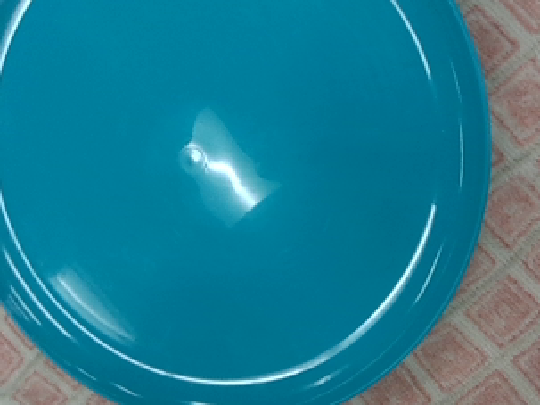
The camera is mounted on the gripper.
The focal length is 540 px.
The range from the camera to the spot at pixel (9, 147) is 19 centimeters.
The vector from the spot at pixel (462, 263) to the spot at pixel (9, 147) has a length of 15 centimeters.
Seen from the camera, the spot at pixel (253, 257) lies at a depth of 17 centimeters.
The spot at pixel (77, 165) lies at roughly 19 centimeters from the camera.
